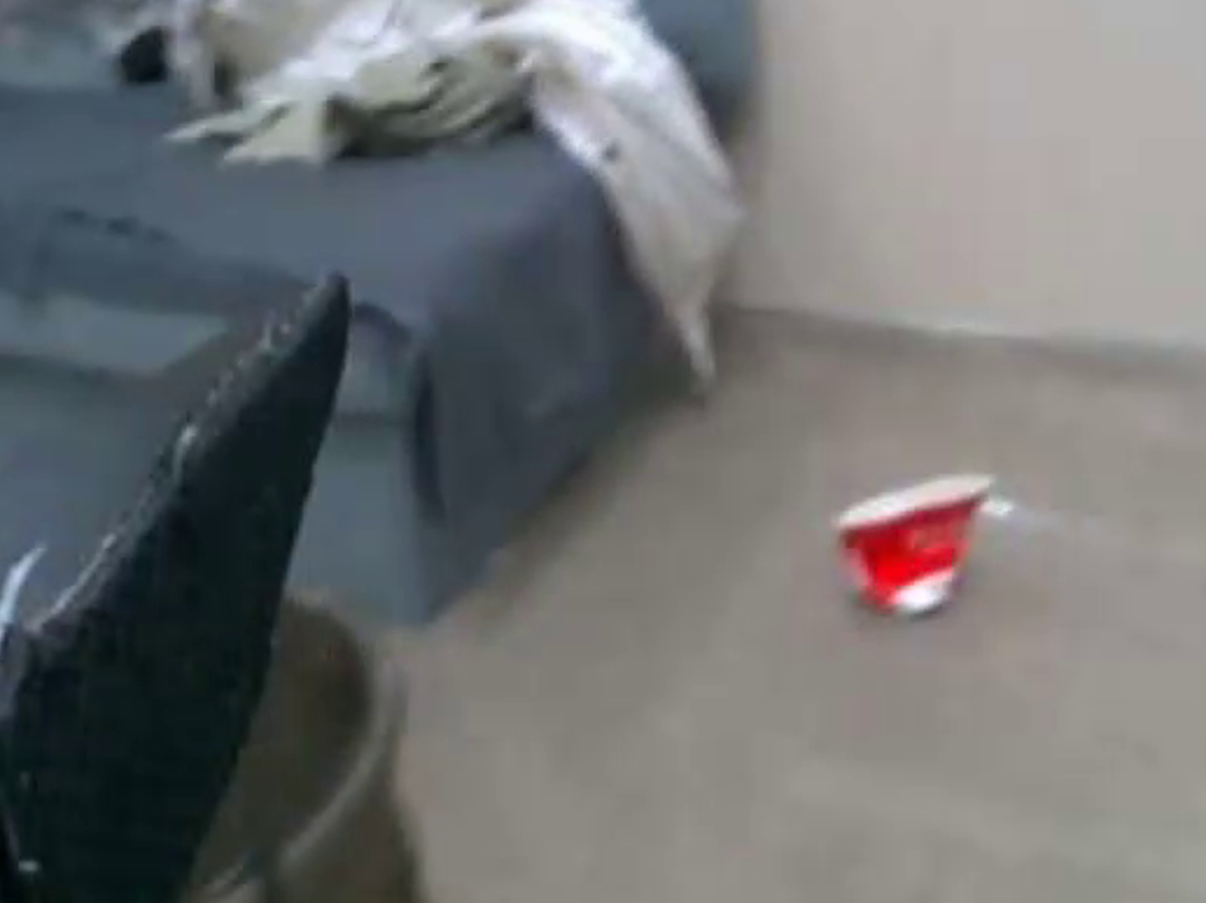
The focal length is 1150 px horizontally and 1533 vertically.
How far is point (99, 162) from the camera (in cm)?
131.4
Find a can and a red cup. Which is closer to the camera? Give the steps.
Can: at (316, 864), depth ≈ 48.6 cm
Red cup: at (915, 544), depth ≈ 106.9 cm
Comparison: 48.6 < 106.9
Answer: can
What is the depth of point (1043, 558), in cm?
114.6
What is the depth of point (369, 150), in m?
1.309
